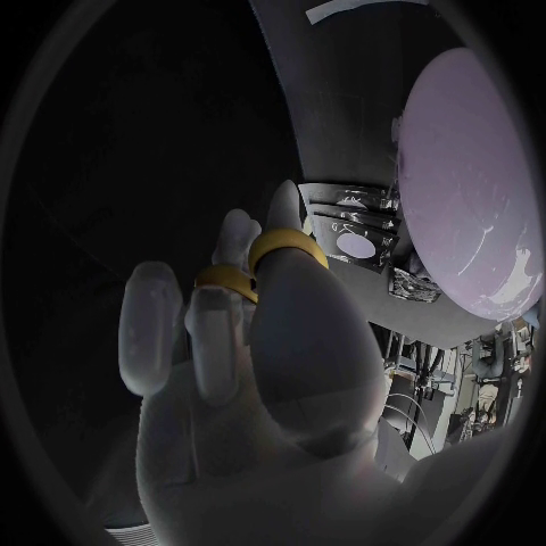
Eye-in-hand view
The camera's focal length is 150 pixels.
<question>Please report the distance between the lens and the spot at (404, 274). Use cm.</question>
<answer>24.0 centimeters or so.</answer>
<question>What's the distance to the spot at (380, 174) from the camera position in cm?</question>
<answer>Its depth is about 16.4 centimeters.</answer>
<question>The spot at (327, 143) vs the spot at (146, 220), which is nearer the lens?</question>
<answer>Should be the spot at (327, 143).</answer>
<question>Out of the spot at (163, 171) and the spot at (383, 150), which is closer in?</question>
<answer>The spot at (383, 150), I think.</answer>
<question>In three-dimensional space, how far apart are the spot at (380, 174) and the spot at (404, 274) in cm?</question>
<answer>Somewhere around 18.2 centimeters.</answer>
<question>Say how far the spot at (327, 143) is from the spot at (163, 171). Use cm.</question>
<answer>Looks like 36.9 centimeters.</answer>
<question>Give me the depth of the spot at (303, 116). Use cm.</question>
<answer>15.9 centimeters or so.</answer>
